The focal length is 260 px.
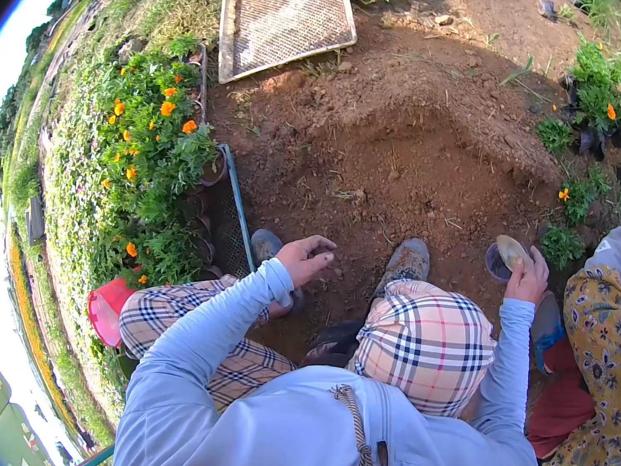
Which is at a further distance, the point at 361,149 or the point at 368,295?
the point at 368,295

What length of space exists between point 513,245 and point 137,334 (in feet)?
2.198

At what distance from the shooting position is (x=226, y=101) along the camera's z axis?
27.83 inches

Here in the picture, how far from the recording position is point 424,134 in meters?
0.460

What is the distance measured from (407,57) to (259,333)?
0.864 metres

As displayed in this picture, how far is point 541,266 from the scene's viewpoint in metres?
0.320

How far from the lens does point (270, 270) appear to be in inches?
14.14

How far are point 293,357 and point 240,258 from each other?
35.1 centimetres

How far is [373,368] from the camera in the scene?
0.747 feet

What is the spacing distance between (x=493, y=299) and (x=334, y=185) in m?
0.507

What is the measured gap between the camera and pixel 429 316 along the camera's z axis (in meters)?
0.200

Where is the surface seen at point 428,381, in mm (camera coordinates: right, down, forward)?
(98, 125, 173)

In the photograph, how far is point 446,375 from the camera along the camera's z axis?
16.7 centimetres

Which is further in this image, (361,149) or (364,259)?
(364,259)

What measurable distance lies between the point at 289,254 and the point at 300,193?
30.1 centimetres

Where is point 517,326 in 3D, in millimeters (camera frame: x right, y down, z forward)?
(347, 155, 308)

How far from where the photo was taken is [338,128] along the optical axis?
52.9cm

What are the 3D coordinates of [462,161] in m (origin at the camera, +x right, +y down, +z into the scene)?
(0.322, -0.159, 0.466)

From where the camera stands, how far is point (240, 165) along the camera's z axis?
724 millimetres

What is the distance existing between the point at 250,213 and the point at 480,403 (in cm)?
71.0

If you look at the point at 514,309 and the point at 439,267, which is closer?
the point at 514,309
